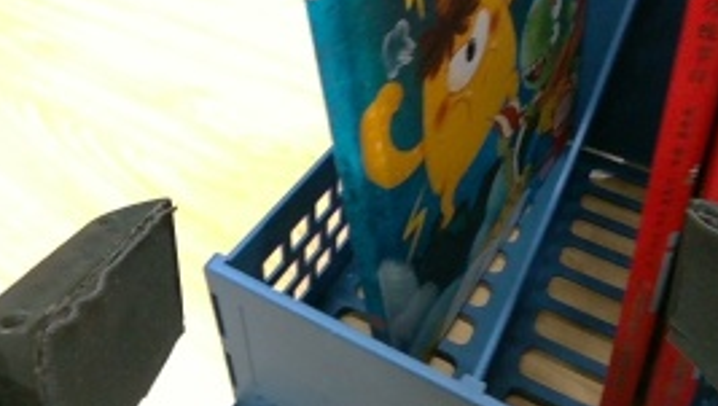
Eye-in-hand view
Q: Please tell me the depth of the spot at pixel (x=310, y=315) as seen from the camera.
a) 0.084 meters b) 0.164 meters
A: b) 0.164 meters
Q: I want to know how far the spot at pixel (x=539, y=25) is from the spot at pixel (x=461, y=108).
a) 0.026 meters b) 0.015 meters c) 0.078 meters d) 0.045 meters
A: c) 0.078 meters
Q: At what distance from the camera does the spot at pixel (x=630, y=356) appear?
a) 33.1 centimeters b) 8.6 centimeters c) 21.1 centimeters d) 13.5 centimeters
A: c) 21.1 centimeters
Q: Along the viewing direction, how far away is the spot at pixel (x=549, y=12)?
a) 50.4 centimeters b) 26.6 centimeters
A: b) 26.6 centimeters
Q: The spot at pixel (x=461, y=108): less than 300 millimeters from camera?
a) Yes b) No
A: a) Yes
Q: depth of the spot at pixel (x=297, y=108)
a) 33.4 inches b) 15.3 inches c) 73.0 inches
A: b) 15.3 inches
